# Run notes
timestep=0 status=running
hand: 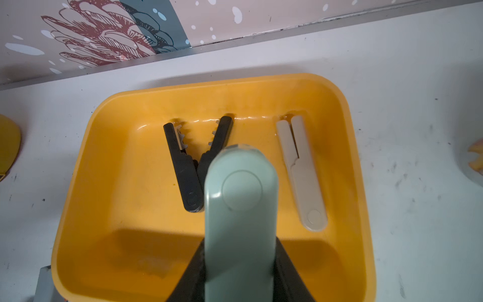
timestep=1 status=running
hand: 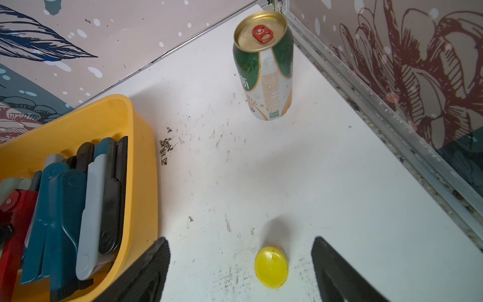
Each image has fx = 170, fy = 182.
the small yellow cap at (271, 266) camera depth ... 6.5 inches
